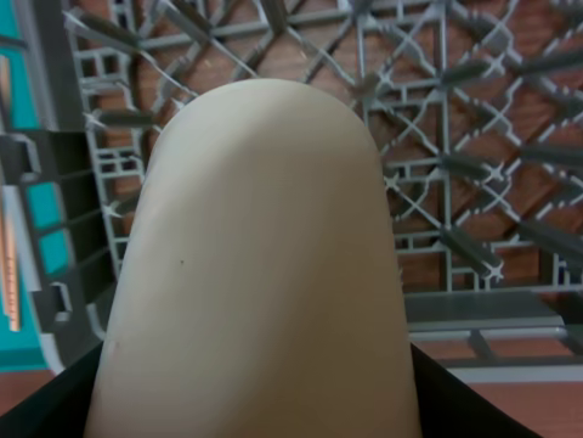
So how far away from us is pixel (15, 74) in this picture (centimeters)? I'd estimate 29 cm.
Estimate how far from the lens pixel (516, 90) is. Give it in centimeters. Close to 27 cm.
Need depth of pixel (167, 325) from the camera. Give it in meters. It's 0.06 m away.
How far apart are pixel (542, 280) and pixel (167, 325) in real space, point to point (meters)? Around 0.32 m.
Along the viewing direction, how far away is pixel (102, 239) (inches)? Close to 12 in.
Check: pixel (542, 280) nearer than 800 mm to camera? Yes
